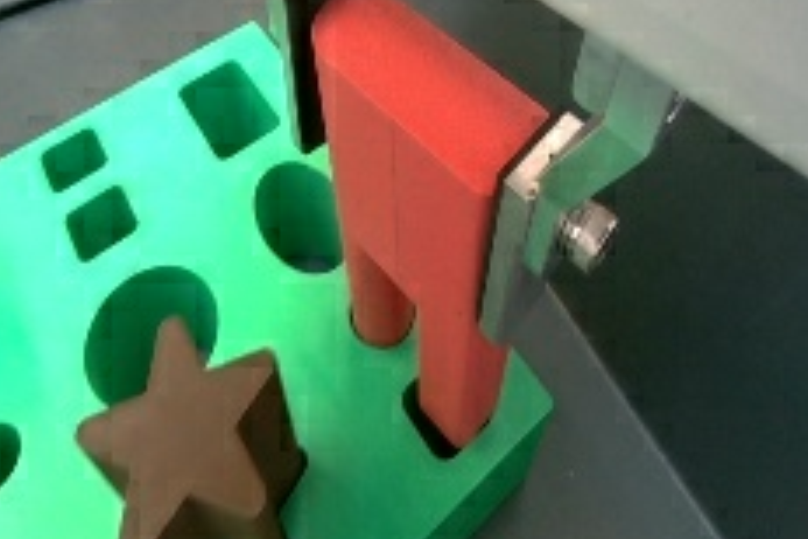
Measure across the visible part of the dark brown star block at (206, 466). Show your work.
True size ≈ 5.1 cm
Edges: (123, 495), (292, 437)
Size in the image = √((292 − 123)² + (495 − 437)²) = 179 px
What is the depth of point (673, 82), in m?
0.070
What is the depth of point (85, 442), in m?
0.140
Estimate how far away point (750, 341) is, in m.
0.202
